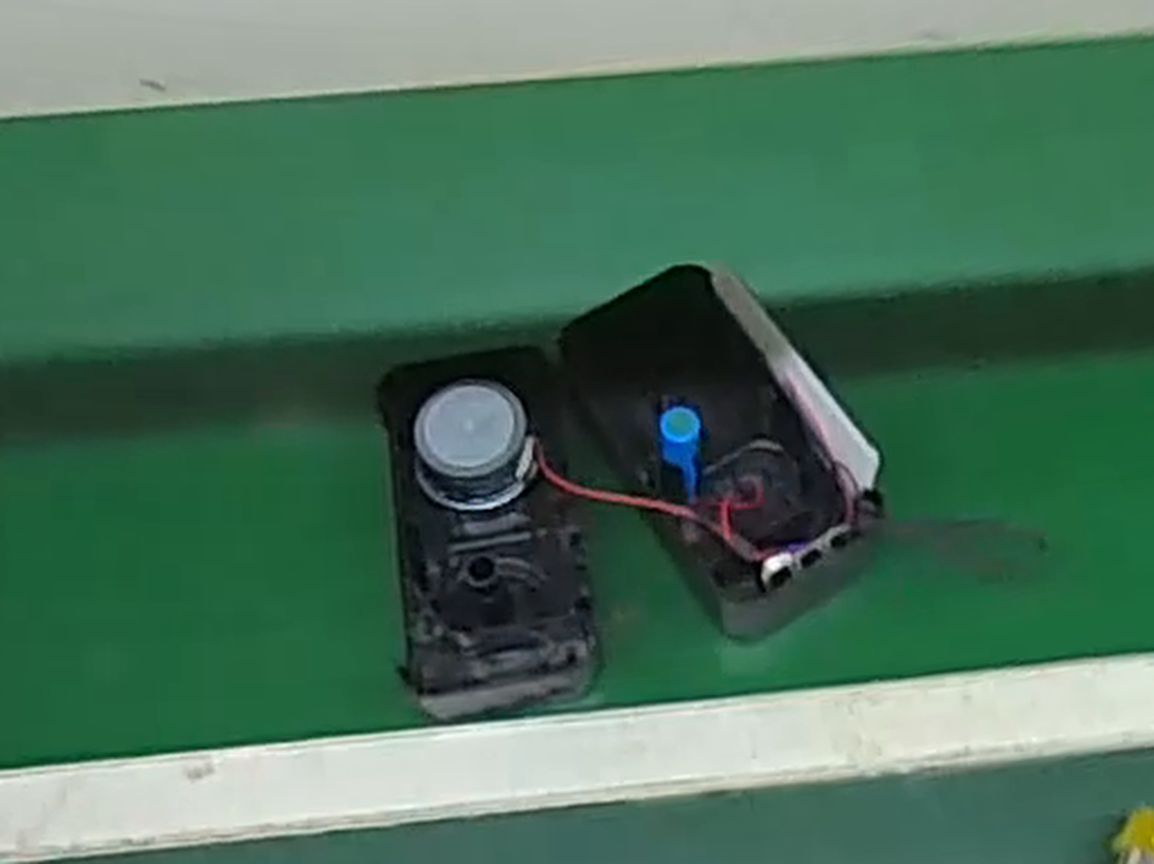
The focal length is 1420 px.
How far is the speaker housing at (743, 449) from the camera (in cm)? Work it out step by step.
Opposite edges: (632, 288), (833, 596)
Physical size ≈ 18.5 cm
Apparent size = √((833 - 632)² + (596 - 288)²) = 368 px
Distance = focal length × physical size / apparent size = 1420 × 18.5 / 368 = 71.4 cm
